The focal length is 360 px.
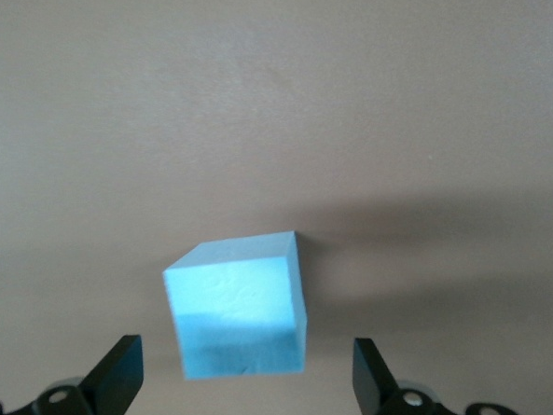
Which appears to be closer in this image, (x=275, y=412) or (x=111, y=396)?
(x=111, y=396)

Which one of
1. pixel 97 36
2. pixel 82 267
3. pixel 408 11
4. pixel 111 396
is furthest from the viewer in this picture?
pixel 82 267

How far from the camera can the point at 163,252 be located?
239mm

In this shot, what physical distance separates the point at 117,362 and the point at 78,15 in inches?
8.23

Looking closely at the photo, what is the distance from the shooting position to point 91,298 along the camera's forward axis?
0.818 feet

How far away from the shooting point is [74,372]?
0.260m

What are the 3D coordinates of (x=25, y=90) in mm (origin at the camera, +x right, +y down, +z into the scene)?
(-163, -76, 233)

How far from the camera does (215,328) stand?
171mm

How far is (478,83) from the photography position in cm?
20.4

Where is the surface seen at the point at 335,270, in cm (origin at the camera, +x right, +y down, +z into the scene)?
(3.7, 4.0, 22.8)

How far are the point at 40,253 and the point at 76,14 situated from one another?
15.9 centimetres

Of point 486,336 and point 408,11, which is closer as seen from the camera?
point 408,11

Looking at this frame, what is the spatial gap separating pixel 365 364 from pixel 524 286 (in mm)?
150

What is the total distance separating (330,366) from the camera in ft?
0.780

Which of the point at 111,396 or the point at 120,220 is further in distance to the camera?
the point at 120,220

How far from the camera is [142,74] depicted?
223 millimetres

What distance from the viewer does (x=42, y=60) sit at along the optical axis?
22.9 centimetres

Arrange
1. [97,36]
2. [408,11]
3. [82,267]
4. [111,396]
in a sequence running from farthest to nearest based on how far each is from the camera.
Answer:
[82,267]
[97,36]
[408,11]
[111,396]

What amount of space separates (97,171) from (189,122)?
0.232ft

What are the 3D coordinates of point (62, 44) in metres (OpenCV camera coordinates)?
(-0.135, -0.103, 0.226)

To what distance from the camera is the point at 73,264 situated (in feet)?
0.811

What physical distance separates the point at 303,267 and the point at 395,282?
0.058 m

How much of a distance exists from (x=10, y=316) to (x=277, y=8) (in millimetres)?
280
